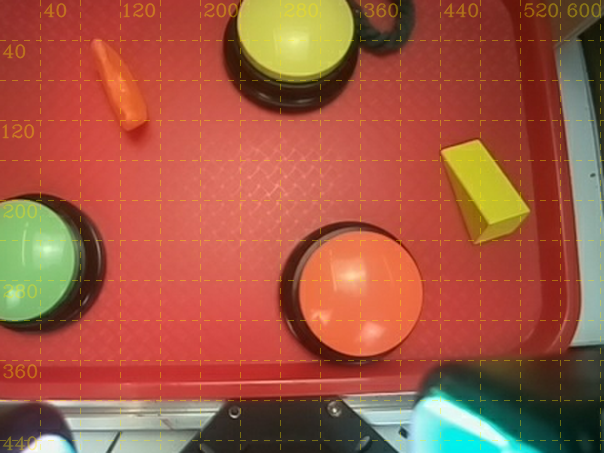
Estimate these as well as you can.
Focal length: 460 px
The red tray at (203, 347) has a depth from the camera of 11.8 inches.
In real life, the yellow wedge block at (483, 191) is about 2.7 inches long.
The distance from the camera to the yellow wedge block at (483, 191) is 11.7 inches.
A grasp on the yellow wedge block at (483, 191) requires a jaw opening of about 1.4 inches.
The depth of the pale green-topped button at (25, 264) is 10.3 inches.
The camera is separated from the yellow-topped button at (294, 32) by 11.3 inches.
